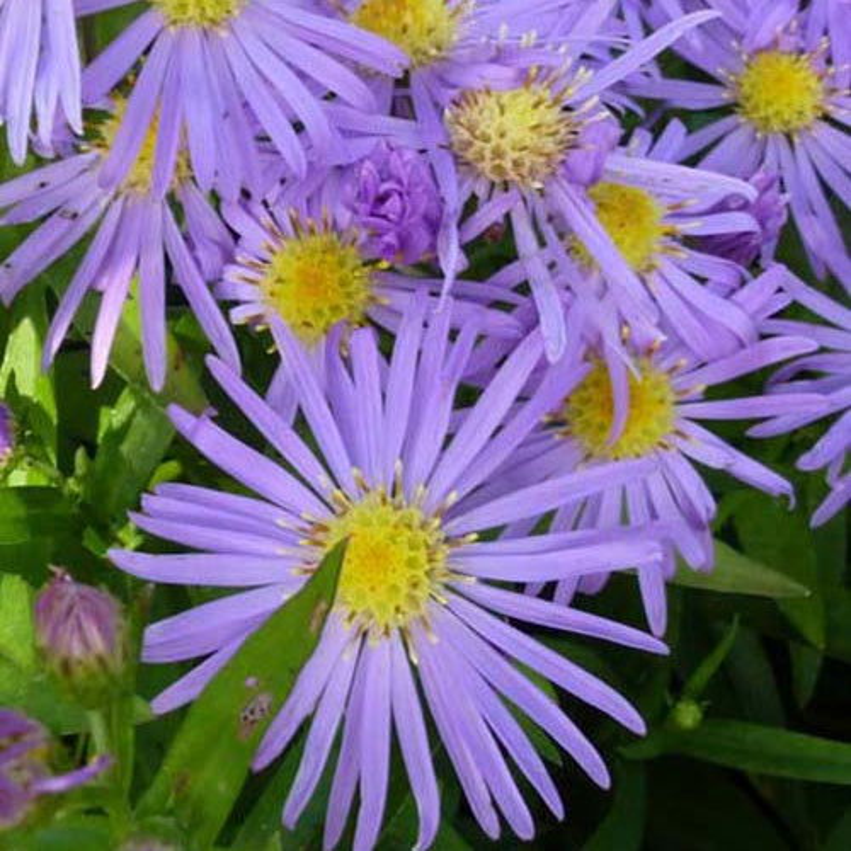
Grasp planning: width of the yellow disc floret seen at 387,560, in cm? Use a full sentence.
To fit around the yellow disc floret seen at 387,560, the fingers should spread 1.1 centimetres.
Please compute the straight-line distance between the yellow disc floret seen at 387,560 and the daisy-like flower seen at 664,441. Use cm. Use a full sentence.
The real-world distance between the yellow disc floret seen at 387,560 and the daisy-like flower seen at 664,441 is approximately 2.8 centimetres.
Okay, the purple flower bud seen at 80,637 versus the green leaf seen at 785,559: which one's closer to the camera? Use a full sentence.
Between the purple flower bud seen at 80,637 and the green leaf seen at 785,559, the one more in the foreground is the purple flower bud.
